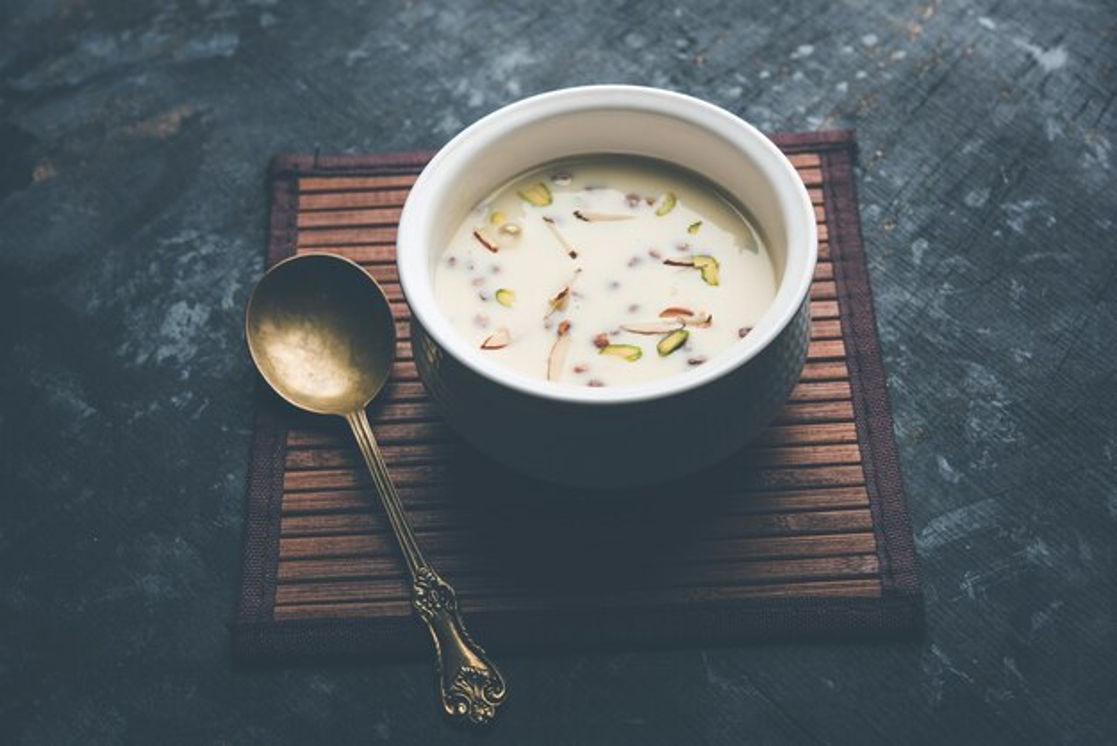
From the creamy dessert at [605, 273] to the brown bamboo mat at [577, 550] it is 8.1 centimetres.
Straight-line distance, point [416, 602] to the white ceramic bowl at [636, 411]: 9.3 centimetres.
Relative to the camera, the tarnished brass spoon at [341, 379] sits at a depth of 55.1 centimetres.
As the crow flies, the tarnished brass spoon at [341, 379] to the bowl rim at [607, 102] is 11.7 centimetres.
In this image, the depth of the bowl rim at [607, 102] is roughly 52.3 centimetres.
